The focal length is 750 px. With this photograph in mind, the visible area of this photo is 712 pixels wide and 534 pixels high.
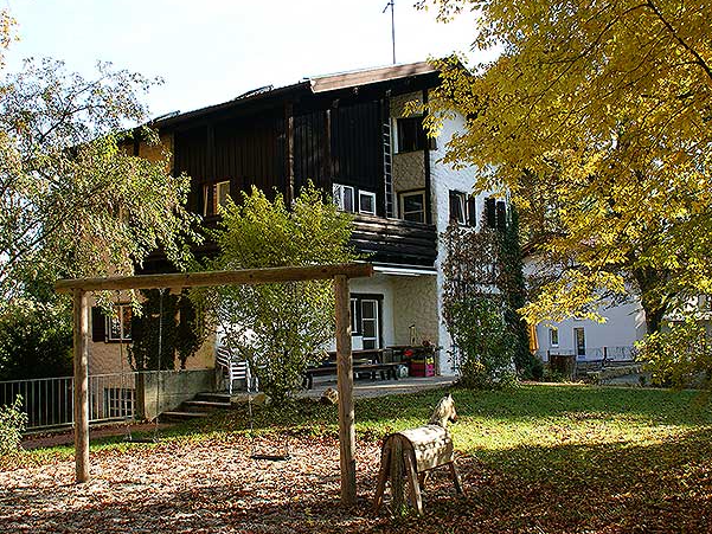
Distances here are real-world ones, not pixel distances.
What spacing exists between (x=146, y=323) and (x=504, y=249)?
12209 millimetres

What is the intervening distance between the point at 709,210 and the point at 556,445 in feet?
16.4

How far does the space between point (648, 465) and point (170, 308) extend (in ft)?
46.0

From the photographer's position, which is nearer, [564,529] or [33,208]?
[564,529]

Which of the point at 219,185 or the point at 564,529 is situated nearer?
the point at 564,529

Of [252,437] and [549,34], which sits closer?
[549,34]

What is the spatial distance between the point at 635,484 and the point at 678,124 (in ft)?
13.6

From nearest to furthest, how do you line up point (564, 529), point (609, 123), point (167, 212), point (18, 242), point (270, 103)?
point (564, 529)
point (609, 123)
point (18, 242)
point (167, 212)
point (270, 103)

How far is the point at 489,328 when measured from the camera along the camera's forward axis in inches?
771

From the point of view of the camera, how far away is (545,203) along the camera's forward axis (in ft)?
103

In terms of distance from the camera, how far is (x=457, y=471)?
924 cm

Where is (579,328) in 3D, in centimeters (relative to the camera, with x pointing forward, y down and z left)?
(4156, 341, -1240)

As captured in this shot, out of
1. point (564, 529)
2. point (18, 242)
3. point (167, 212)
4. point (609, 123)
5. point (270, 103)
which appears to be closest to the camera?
point (564, 529)

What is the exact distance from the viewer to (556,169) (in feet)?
33.7

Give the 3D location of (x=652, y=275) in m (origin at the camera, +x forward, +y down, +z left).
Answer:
(23.84, 0.26, -9.41)

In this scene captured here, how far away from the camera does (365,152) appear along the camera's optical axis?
24045 mm

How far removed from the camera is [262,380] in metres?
15.4

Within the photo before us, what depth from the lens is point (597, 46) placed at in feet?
25.1

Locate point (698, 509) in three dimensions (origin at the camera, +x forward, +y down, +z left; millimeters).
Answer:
(7609, 2466, -3477)

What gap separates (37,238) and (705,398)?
9.89 meters

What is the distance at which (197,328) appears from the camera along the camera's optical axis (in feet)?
53.9

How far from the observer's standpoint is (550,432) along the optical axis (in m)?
12.9

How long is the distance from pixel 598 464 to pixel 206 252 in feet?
43.0
